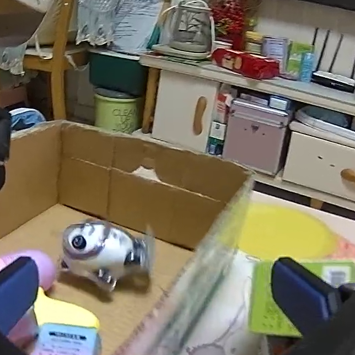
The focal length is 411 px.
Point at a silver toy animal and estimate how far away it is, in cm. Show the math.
Position in the image: (103, 249)
Edges: (61, 242), (150, 271)
Size in pixels = sqrt((150 - 61)**2 + (271 - 242)**2) = 94 px
True size ~ 7.4 cm
Distance from the camera = focal length * true size / size in pixels = 411 * 7.4 / 94 = 32.4 cm
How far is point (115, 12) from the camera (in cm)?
161.4
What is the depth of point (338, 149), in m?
1.170
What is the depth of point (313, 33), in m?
1.368
